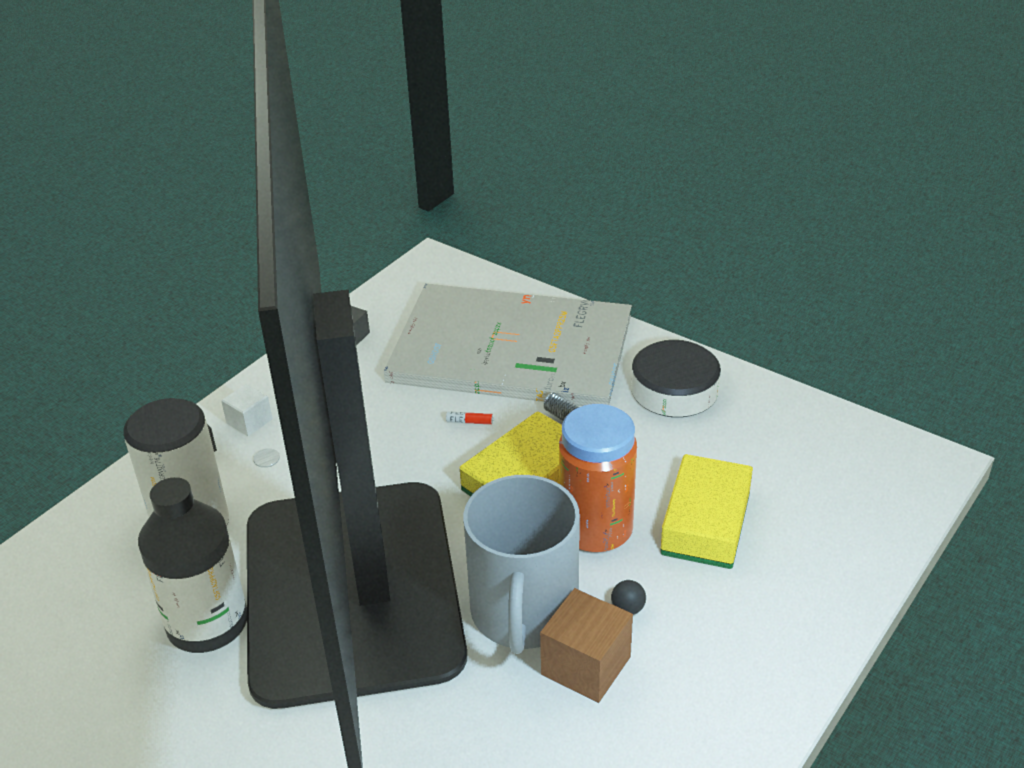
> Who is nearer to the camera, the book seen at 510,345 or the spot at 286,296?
The spot at 286,296.
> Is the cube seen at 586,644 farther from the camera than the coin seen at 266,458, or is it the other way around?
The coin.
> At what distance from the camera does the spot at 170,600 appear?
About 0.943 m.
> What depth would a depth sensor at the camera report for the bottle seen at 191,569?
About 0.922 m.
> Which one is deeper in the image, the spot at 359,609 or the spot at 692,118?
The spot at 692,118.
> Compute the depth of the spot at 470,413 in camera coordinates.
About 1.180 m.
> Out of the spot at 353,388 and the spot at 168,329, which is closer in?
The spot at 353,388.
